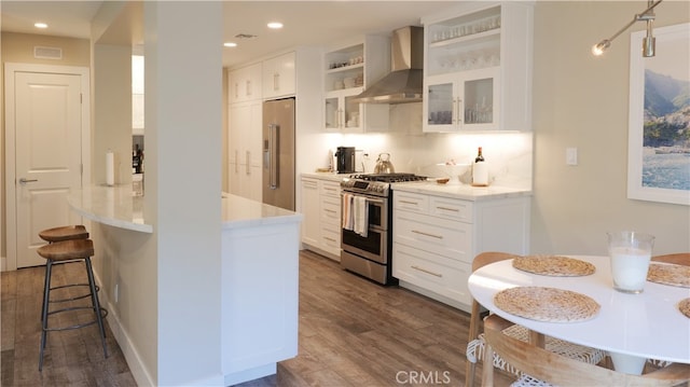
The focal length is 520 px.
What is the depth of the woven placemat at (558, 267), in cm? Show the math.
Opposite edges: (512, 263), (595, 268)
Real span ≈ 35.0 cm
Apparent span = sqrt((595 - 512)^2 + (268 - 263)^2) = 83 px
Depth = focal length * real span / apparent span = 520 * 35.0 / 83 = 219.3 cm
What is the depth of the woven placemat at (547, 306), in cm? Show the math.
Opposite edges: (493, 298), (600, 309)
Real span ≈ 35.0 cm
Apparent span = sqrt((600 - 493)^2 + (309 - 298)^2) = 108 px
Depth = focal length * real span / apparent span = 520 * 35.0 / 108 = 168.5 cm
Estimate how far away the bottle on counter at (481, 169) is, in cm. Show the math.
Opposite edges: (480, 146), (480, 186)
Real span ≈ 33.3 cm
Apparent span = 186 - 146 = 40 px
Depth = focal length * real span / apparent span = 520 * 33.3 / 40 = 432.9 cm
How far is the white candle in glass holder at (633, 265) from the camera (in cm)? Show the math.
Opposite edges: (630, 231), (630, 293)
Real span ≈ 22.1 cm
Apparent span = 293 - 231 = 62 px
Depth = focal length * real span / apparent span = 520 * 22.1 / 62 = 185.4 cm
